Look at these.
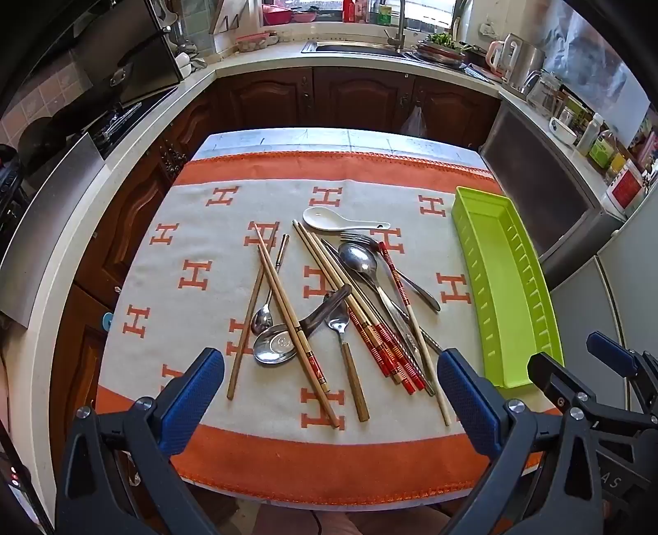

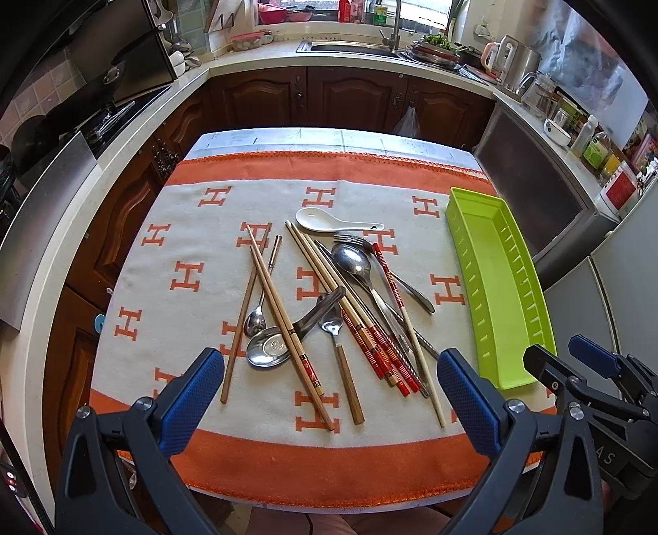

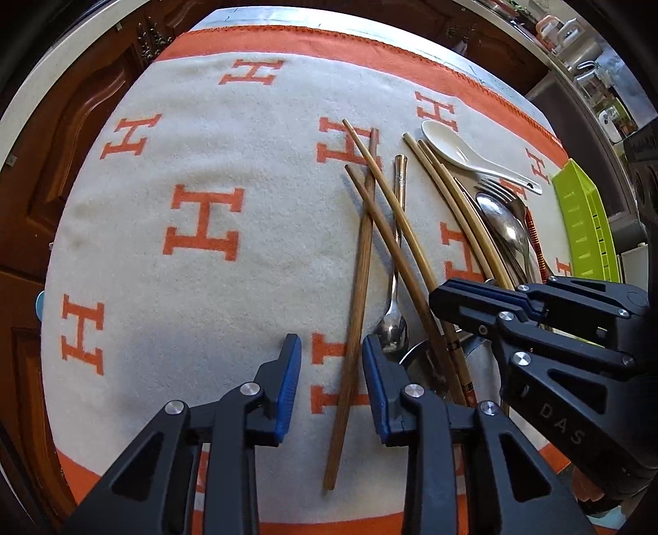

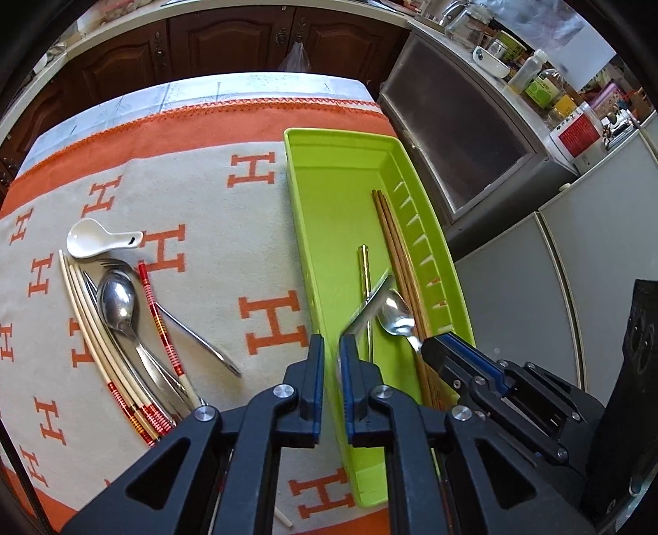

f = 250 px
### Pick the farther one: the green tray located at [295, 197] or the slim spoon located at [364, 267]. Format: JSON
{"value": "slim spoon"}

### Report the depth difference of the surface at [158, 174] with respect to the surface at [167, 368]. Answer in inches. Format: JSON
{"value_in": 1.8}

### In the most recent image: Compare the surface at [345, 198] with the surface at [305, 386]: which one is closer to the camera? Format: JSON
{"value": "surface at [305, 386]"}

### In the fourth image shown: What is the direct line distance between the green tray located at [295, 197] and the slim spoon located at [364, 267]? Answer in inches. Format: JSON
{"value_in": 3.3}

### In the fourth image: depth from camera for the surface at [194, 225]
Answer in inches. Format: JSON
{"value_in": 7.6}

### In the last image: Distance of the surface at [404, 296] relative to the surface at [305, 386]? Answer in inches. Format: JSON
{"value_in": 5.9}

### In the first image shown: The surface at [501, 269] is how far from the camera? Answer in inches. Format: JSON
{"value_in": 12.7}

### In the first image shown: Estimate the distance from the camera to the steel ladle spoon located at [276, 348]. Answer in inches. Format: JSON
{"value_in": 10.4}

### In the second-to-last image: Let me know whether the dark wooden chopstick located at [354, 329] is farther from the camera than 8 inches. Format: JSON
{"value": false}

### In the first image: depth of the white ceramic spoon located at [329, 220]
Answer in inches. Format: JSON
{"value_in": 13.7}

